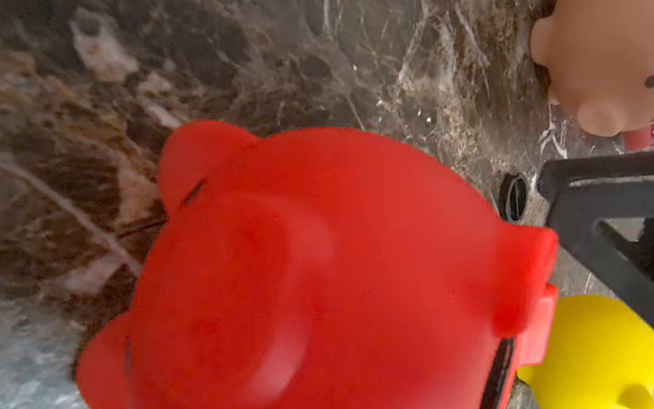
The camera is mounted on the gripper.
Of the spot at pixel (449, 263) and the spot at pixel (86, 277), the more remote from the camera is the spot at pixel (86, 277).
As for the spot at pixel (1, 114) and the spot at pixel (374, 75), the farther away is the spot at pixel (374, 75).
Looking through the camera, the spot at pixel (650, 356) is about 322 millimetres away.
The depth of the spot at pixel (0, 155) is 127 millimetres.
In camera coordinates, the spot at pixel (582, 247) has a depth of 138 millimetres.
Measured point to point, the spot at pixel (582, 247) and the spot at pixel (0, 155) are 158 millimetres apart.
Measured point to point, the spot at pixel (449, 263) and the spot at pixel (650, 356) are 341 millimetres apart.
